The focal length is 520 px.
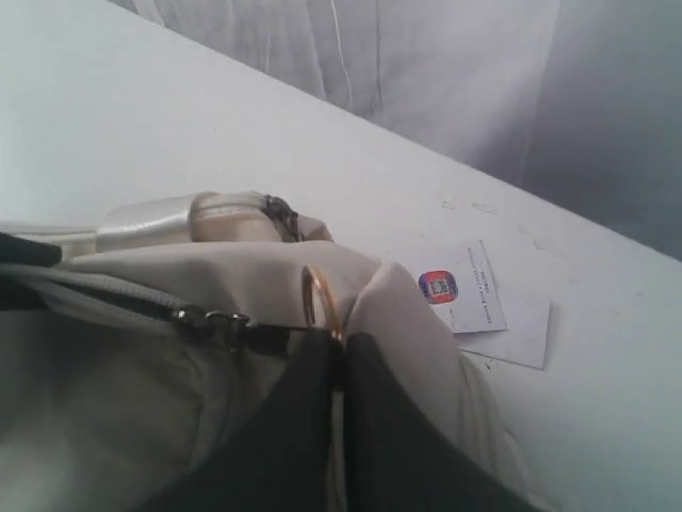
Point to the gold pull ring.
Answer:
[325, 300]

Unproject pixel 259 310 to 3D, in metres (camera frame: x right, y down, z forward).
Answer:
(-0.024, 0.023, 0.155)

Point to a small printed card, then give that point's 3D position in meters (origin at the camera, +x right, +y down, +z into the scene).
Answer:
(469, 293), at (0.084, 0.039, 0.340)

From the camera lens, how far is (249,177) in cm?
42.1

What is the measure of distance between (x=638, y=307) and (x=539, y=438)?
0.342ft

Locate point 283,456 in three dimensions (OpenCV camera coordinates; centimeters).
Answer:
(-0.7, 3.0, 7.0)

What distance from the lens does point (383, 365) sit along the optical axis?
0.100 meters

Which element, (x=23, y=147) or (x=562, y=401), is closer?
(x=562, y=401)

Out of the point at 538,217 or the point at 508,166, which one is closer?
the point at 538,217

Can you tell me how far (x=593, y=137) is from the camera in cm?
40.8

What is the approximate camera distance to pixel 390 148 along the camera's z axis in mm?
420

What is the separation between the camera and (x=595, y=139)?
40.8 centimetres

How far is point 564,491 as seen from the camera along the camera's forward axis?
276 mm

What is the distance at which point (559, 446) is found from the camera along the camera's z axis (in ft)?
0.942

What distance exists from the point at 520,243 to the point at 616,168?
12.0 centimetres

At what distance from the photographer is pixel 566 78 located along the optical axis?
39.4cm

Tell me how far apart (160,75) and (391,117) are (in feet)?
0.797

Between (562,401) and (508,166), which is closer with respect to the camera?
(562,401)

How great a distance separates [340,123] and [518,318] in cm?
21.6
